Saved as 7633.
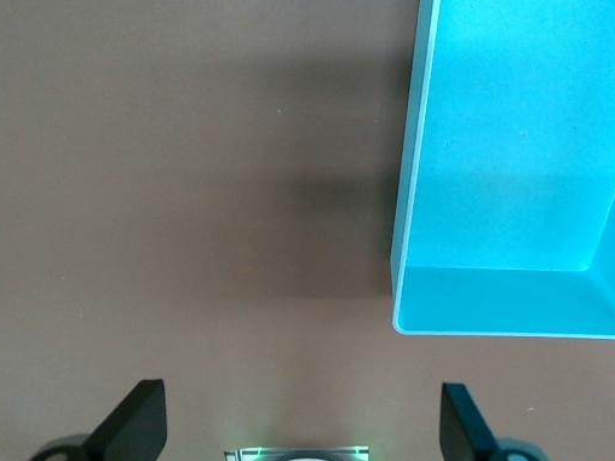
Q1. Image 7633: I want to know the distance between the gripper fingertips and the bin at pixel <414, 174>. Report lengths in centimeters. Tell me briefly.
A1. Around 23.0 centimeters to the bin at pixel <414, 174>.

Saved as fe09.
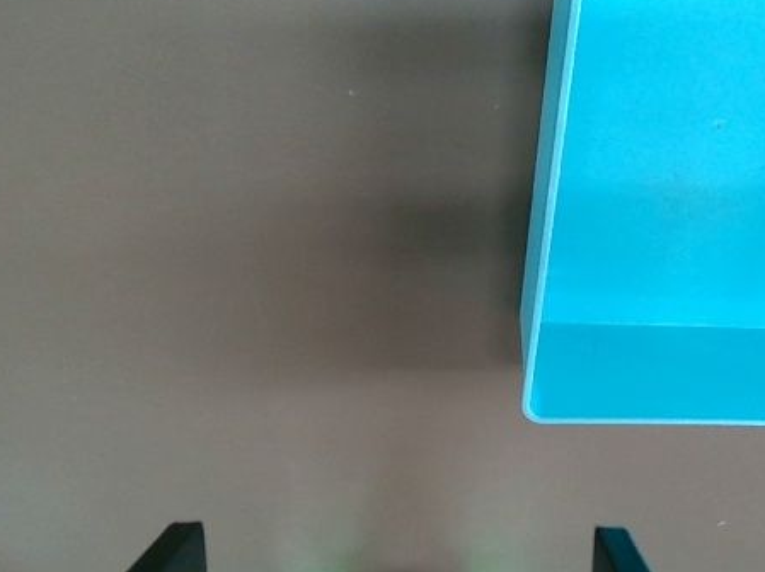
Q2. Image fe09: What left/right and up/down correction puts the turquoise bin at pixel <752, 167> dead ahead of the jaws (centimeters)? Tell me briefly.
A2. Approximately 21.0 centimeters right and 11.7 centimeters up.

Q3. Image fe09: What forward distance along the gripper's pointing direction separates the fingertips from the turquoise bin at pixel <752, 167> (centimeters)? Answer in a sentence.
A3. It's 27.4 centimeters.

